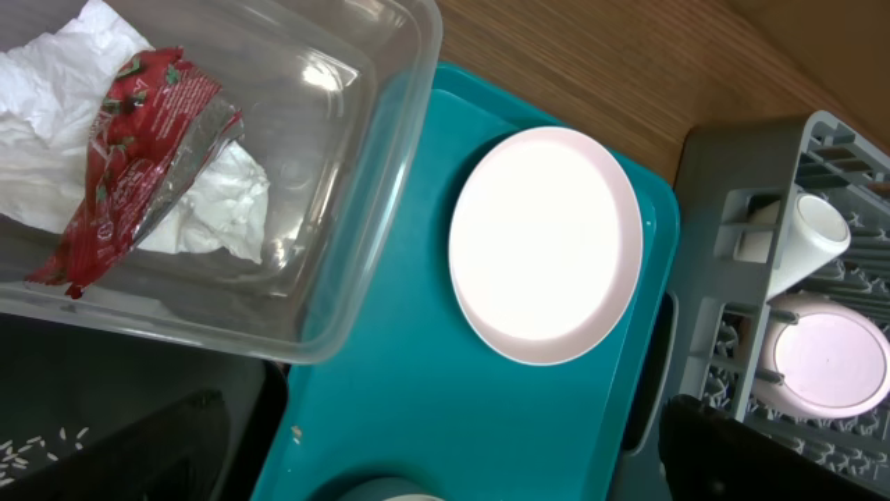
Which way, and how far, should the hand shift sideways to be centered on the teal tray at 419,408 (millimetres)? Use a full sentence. Lining my fingers up with the teal tray at 419,408 takes a sideways move of 21mm to the left.
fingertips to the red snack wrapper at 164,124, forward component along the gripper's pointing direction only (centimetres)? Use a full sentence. Only counting the approach direction, the red snack wrapper at 164,124 is forward of the fingertip plane by 14.6cm.
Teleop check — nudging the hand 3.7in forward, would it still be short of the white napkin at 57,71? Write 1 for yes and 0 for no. 1
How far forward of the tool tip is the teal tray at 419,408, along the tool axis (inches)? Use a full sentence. The axial distance from the jaws to the teal tray at 419,408 is 7.3in.
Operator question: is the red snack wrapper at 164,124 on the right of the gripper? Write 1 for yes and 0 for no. 0
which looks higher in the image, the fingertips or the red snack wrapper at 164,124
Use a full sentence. The red snack wrapper at 164,124 is higher in the image.
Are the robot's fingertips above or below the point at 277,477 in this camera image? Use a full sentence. The robot's fingertips appear above the point at 277,477 in the camera image.
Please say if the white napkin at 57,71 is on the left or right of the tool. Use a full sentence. To center on the white napkin at 57,71, the arm must translate left.
